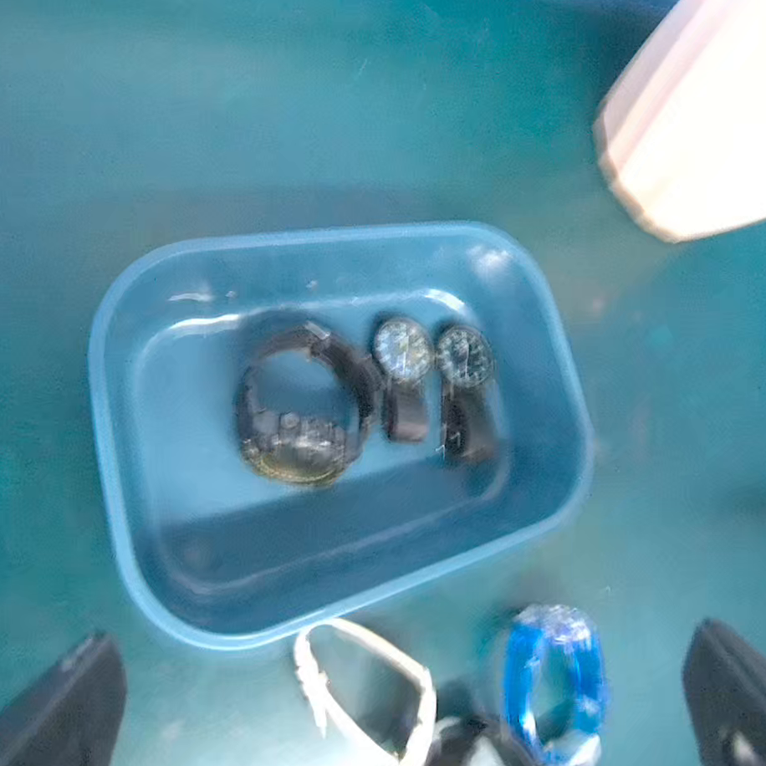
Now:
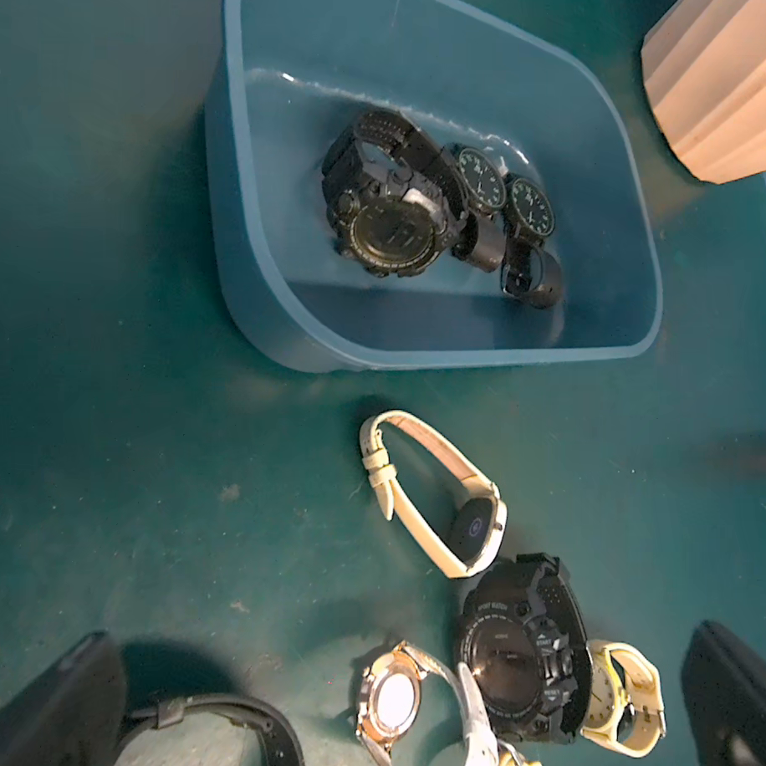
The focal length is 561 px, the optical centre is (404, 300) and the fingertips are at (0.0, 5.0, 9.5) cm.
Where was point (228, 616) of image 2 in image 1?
out of view
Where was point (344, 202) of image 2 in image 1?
[245, 448]
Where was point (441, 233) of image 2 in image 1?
[353, 437]
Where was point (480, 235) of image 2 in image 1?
[401, 415]
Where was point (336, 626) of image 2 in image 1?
out of view
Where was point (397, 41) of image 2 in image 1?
[289, 270]
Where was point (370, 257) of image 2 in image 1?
[289, 477]
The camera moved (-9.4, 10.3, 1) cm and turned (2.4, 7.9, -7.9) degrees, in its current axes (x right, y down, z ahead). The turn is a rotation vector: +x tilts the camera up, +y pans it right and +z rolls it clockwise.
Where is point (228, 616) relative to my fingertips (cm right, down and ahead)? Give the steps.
Match in image 1: out of view, so can't triangulate
Depth ≈ 20.6 cm
Right of the camera ≈ -6.4 cm
Down from the camera ≈ 10.8 cm
Offset = (right, down, depth) - fingertips = (-6.4, 10.8, 20.6) - (0.0, 5.0, 9.5) = (-6.4, 5.8, 11.1) cm
Would the fingertips close on that exact spot? no
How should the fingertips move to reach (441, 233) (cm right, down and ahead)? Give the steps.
Match in image 1: (353, 437)
Lens distortion: small
Corrected for the turn = (353, 437) rotated by (-2.4, -7.9, 7.9) degrees = (252, 452)
Shift in y = 452 - 233 = 219 px
Pixels from centre = 452 - 300 = 152 px
Depth = (focal length × move down - pixels from centre × move ahead) / shift = (561 × 10.3 - 152 × 1) / 219 = (5778.3 - 152) / 219 = 5626.3 / 219 = 25.7 cm
Right of the camera ≈ 1.7 cm
Down from the camera ≈ -2.9 cm
Offset = (right, down, depth) - fingertips = (1.7, -2.9, 25.7) - (0.0, 5.0, 9.5) = (1.7, -7.9, 16.2) cm
Would the fingertips close on that exact spot? no
